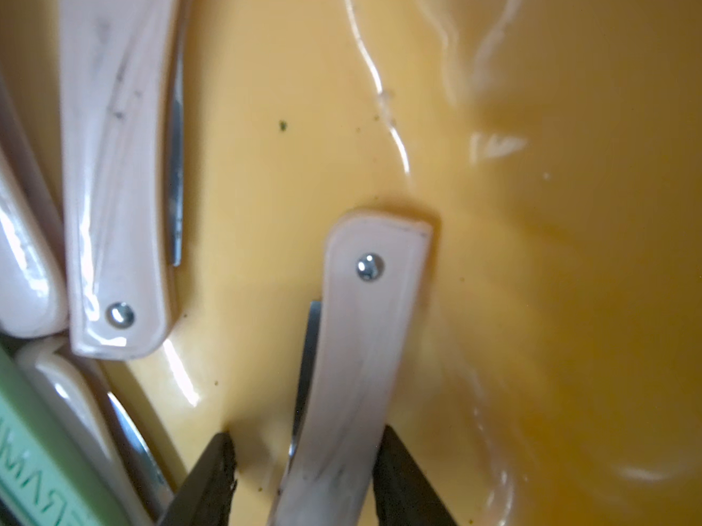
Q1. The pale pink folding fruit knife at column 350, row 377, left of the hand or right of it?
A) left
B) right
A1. B

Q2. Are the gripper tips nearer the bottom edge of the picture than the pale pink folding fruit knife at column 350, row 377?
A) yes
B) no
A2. A

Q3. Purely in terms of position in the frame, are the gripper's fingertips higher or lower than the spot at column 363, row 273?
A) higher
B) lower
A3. B

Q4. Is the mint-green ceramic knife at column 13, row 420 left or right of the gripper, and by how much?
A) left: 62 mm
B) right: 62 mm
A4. A

